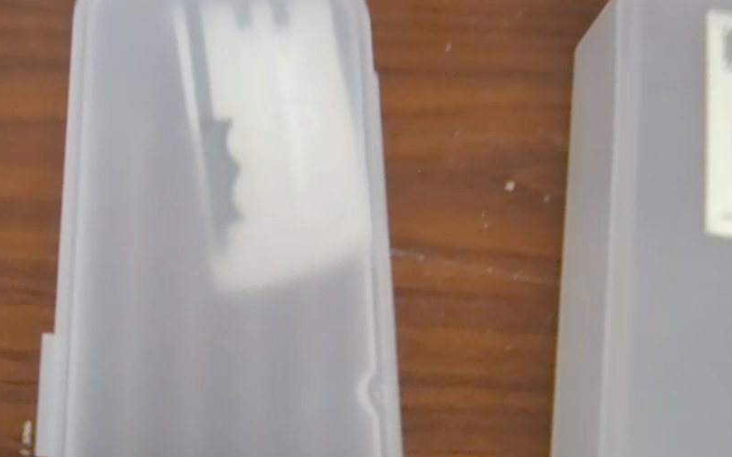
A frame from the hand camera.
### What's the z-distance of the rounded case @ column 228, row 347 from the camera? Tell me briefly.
Maybe 5.3 inches.

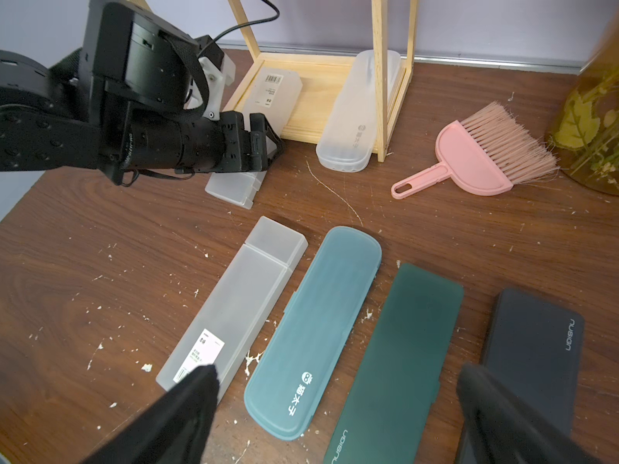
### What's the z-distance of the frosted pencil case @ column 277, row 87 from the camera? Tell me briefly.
Maybe 17.6 inches.

